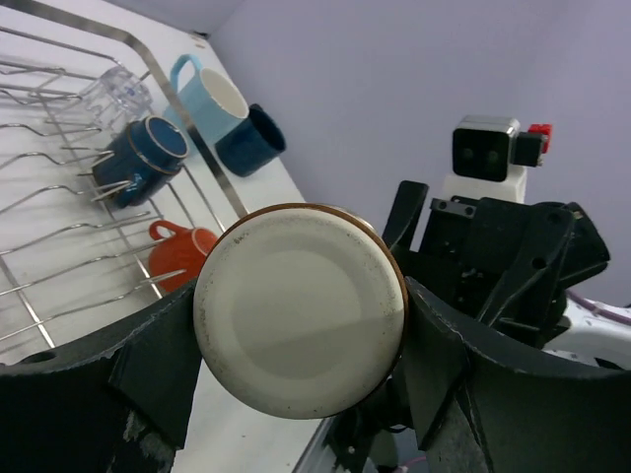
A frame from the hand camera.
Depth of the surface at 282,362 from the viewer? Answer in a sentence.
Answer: The camera depth at the surface at 282,362 is 11.9 centimeters.
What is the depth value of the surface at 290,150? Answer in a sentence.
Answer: From the look of it, the surface at 290,150 is 86.7 centimeters from the camera.
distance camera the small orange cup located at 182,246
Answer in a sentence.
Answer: From the look of it, the small orange cup located at 182,246 is 36.9 centimeters from the camera.
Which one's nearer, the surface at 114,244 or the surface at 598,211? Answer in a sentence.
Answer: Of the surface at 114,244 and the surface at 598,211, the lower depth value goes to the surface at 114,244.
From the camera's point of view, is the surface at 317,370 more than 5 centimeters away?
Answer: Yes.
